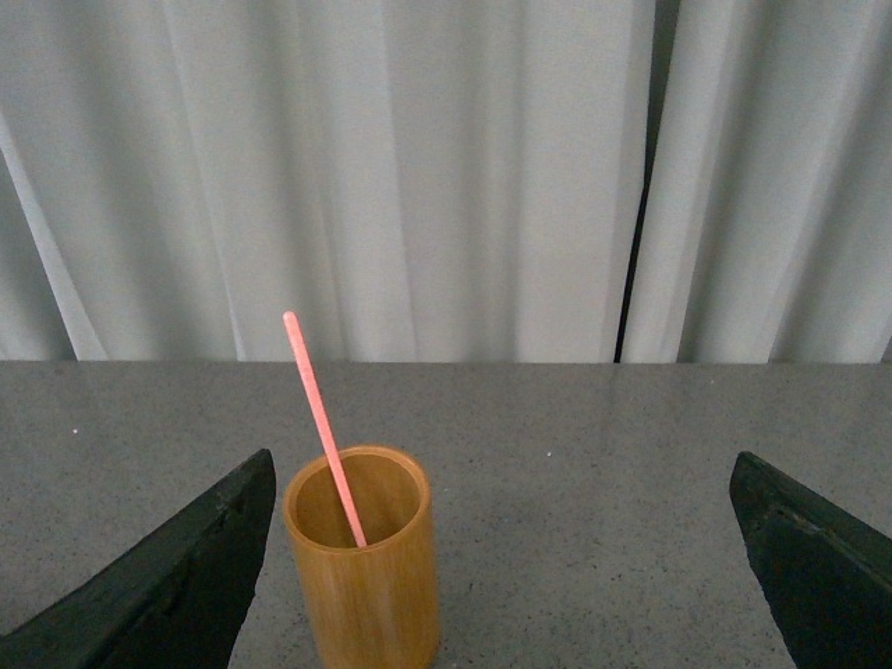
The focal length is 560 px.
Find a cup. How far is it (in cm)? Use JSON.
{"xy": [370, 595], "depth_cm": 26.9}
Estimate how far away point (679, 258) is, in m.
0.56
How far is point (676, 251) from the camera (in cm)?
56.0
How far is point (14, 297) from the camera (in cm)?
63.3
